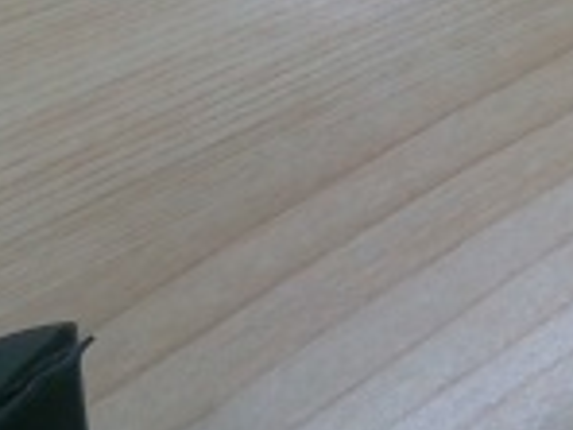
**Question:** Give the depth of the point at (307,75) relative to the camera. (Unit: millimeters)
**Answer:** 151

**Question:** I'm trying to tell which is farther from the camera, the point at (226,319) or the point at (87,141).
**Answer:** point at (87,141)

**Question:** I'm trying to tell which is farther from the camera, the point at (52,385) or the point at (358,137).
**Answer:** point at (358,137)

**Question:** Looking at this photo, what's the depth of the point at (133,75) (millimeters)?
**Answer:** 153

